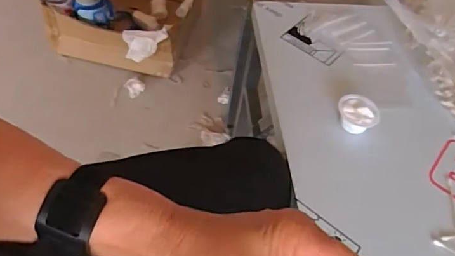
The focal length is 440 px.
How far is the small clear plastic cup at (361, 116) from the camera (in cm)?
58.9
